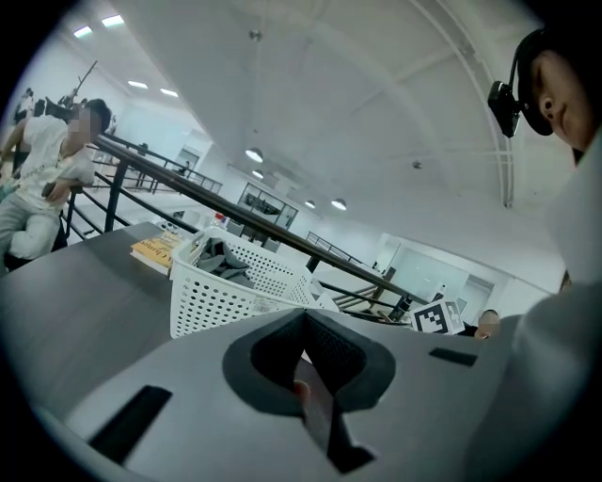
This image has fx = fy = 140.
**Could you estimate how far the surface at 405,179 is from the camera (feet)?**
10 feet

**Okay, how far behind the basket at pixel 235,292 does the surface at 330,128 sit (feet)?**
9 feet

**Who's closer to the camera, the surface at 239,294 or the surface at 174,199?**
The surface at 239,294

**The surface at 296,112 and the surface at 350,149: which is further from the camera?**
The surface at 350,149

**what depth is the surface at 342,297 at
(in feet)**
10 feet

